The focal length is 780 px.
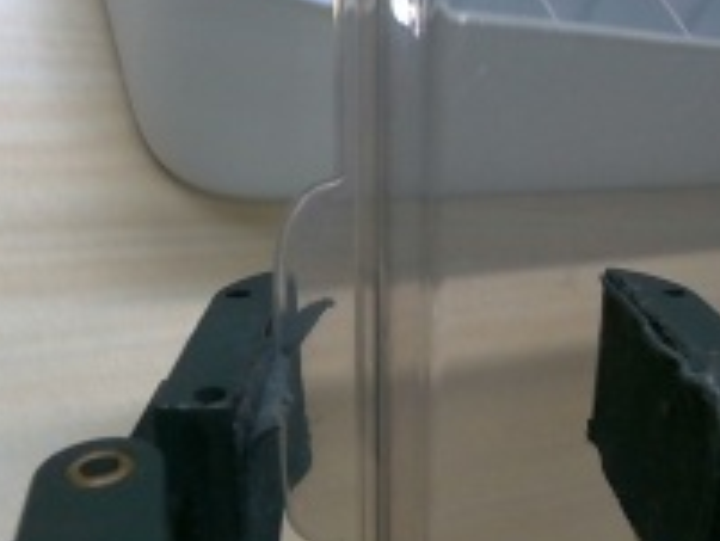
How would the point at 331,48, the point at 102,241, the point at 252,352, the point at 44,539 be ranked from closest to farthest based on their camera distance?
the point at 44,539, the point at 252,352, the point at 331,48, the point at 102,241

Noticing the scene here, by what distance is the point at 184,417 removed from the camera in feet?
0.237

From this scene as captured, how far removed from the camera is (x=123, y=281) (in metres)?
0.199

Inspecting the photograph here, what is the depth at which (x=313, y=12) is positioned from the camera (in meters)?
0.168

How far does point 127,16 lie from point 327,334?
154 mm

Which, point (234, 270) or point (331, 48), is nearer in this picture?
point (331, 48)

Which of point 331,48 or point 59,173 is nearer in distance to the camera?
point 331,48

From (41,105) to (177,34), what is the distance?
61 mm

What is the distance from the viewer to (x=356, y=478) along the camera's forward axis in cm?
9.1

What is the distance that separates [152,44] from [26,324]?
74mm

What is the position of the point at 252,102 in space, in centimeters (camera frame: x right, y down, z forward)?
(-2.6, -4.1, 19.1)

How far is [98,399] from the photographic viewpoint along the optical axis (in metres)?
0.179

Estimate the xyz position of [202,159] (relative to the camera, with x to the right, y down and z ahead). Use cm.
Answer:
(-4.2, -2.9, 20.9)

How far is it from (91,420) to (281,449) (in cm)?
10.4

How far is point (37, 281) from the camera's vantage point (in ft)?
0.625

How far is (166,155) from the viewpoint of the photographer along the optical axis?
0.215 metres

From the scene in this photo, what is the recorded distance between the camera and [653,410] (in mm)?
86

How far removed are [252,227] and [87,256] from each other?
0.046 meters

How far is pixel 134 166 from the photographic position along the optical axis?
221 mm

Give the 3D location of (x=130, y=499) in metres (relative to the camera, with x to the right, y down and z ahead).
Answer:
(-0.019, 0.019, 0.064)

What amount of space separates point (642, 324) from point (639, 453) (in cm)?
1.5

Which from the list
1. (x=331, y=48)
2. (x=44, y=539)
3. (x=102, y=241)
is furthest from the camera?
(x=102, y=241)

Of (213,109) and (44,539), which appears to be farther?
(213,109)
